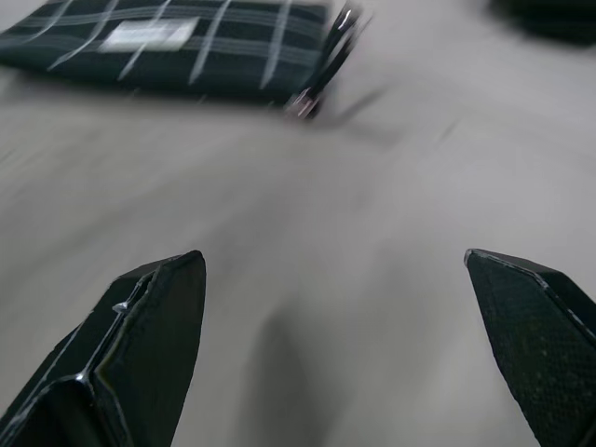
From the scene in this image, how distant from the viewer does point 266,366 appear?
0.121 meters

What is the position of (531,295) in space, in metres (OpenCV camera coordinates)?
(0.047, 0.014, 0.072)

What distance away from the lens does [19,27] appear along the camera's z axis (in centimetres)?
24.0

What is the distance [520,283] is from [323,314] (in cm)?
7.0

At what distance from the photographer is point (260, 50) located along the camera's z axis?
0.211 m

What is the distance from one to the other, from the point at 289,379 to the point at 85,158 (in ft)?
0.494

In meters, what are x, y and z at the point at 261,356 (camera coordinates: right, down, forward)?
(-0.011, 0.044, 0.123)

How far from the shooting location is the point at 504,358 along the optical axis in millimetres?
82

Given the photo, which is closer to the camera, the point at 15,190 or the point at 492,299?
the point at 492,299

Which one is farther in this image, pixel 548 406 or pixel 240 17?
pixel 240 17

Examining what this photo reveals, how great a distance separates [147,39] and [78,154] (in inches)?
3.33

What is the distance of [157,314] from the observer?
0.068 m

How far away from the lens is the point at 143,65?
0.207 meters

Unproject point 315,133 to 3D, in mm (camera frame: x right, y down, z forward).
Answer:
(12, -48, 198)

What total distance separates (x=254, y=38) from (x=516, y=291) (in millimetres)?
200

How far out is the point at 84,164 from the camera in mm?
184

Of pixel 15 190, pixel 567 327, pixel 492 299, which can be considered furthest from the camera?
pixel 15 190

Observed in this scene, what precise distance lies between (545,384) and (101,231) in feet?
0.515

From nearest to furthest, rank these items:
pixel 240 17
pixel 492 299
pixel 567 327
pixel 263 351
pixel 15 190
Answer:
pixel 567 327, pixel 492 299, pixel 263 351, pixel 15 190, pixel 240 17

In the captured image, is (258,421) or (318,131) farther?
(318,131)

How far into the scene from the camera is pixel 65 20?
239 mm

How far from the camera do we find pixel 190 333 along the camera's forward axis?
0.084m
